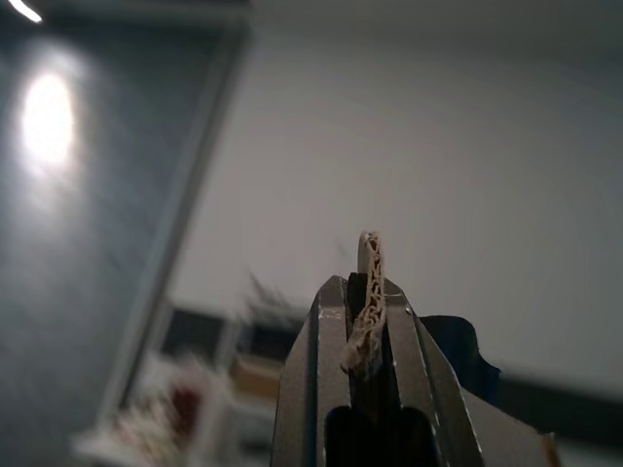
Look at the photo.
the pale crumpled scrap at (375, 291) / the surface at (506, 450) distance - 1.6 inches
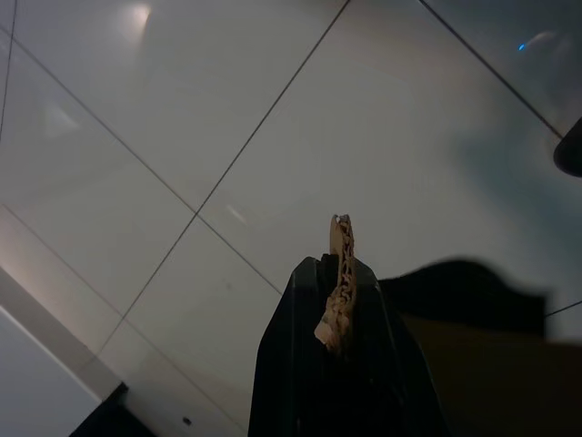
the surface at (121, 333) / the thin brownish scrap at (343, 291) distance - 47.7 inches
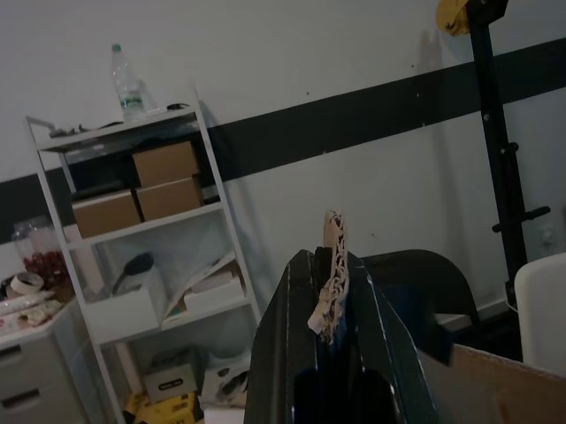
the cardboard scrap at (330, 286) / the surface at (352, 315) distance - 0.3 inches
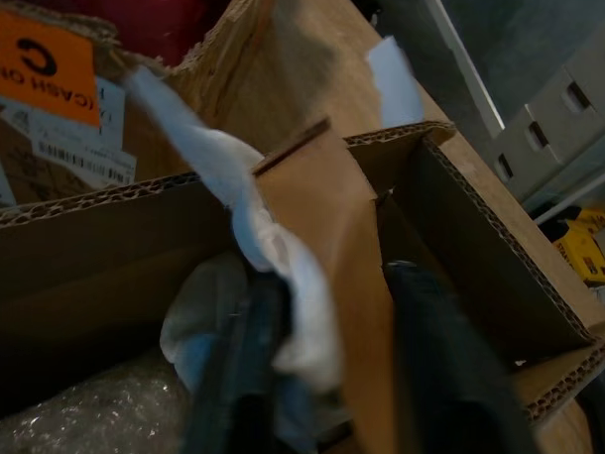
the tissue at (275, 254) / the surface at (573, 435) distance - 16.9 inches
